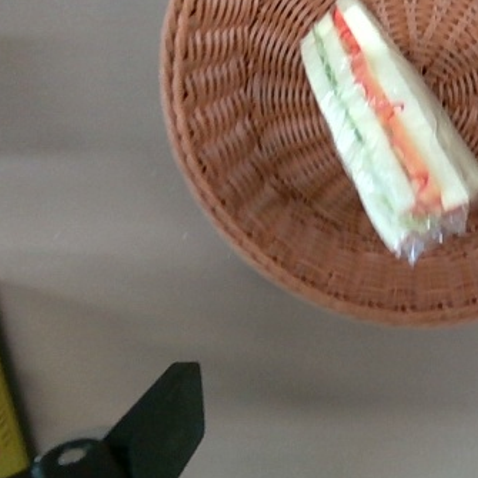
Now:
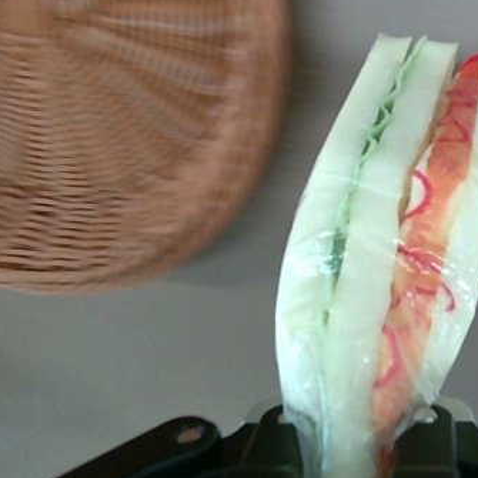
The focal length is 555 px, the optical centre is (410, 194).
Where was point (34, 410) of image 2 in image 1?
[354, 428]
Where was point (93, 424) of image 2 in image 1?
[406, 433]
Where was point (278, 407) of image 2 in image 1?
on the gripper
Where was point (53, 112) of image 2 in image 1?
hidden
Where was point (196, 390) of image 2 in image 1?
out of view
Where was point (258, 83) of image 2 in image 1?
out of view
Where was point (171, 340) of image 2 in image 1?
out of view
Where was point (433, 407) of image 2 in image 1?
on the gripper
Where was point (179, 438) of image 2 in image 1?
on the gripper
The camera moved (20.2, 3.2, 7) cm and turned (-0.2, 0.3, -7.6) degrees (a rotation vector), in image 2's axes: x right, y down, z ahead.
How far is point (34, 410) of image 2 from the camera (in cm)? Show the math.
In image 1: (354, 428)
Lens distortion: small
Without the rotation = (354, 428) rotated by (0.2, -0.3, 7.6) degrees = (321, 416)
Shift in x = 321 − 34 = 287 px
Pixels from centre = 321 − 410 = -89 px
Depth = (focal length × move right − pixels from centre × move ahead) ÷ shift = (555 × 20.2 − (-89) × 7) ÷ 287 = (11211 − (-623)) ÷ 287 = 11834 ÷ 287 = 41.2 cm
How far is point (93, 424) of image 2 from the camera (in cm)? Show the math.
In image 1: (406, 433)
Lens distortion: small
Without the rotation = (406, 433) rotated by (0.2, -0.3, 7.6) degrees = (372, 428)
Shift in x = 372 − 93 = 279 px
Pixels from centre = 372 − 410 = -38 px
Depth = (focal length × move right − pixels from centre × move ahead) ÷ shift = (555 × 20.2 − (-38) × 7) ÷ 279 = (11211 − (-266)) ÷ 279 = 11477 ÷ 279 = 41.1 cm
